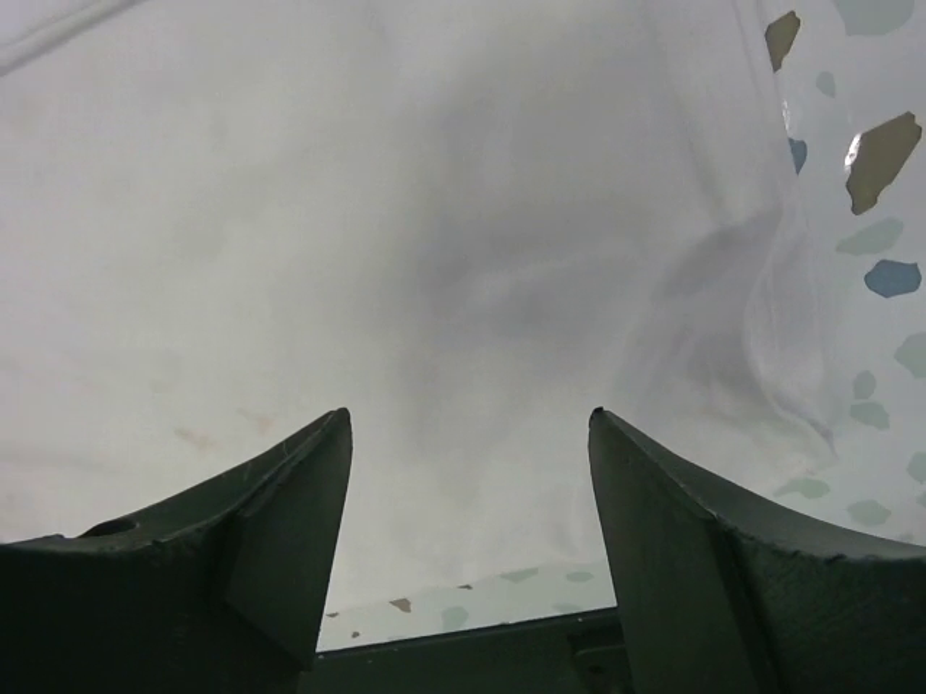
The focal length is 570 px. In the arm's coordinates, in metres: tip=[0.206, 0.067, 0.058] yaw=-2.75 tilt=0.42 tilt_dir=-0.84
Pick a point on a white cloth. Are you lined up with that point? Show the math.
White cloth: pixel (473, 223)
Going straight down, the gripper lands at: (493, 337)
Error right in the image ≈ -0.006 m
Error up in the image ≈ 0.039 m
Image right, in the arm's axes = (cos(yaw), sin(yaw)) = (cos(-2.75), sin(-2.75)) = (-0.924, -0.382)
Image up, in the arm's axes = (-sin(yaw), cos(yaw)) = (0.382, -0.924)
Move = error right × image right + error up × image up = -0.006 × (-0.924, -0.382) + 0.039 × (0.382, -0.924) = (0.020, -0.034) m
Target = tip + move = (0.206, 0.067) + (0.020, -0.034) = (0.226, 0.033) m
Distance to move = √(0.020² + (-0.034)²) = 0.039 m
Lined up (within 0.02 m)? 0.039 ≥ 0.02, so no
